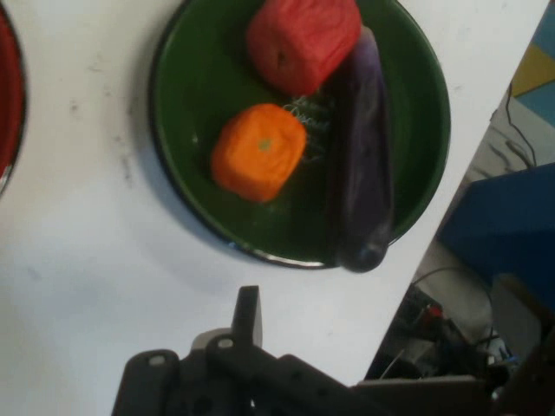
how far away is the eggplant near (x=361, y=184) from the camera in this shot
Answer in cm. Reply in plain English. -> The estimated depth of the eggplant near (x=361, y=184) from the camera is 36.4 cm.
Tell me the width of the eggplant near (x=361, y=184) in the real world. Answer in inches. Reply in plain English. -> The span of the eggplant near (x=361, y=184) from edge to edge is 1.6 in.
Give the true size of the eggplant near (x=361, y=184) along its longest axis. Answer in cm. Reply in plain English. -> The overall length of the eggplant near (x=361, y=184) works out to 17.4 cm.
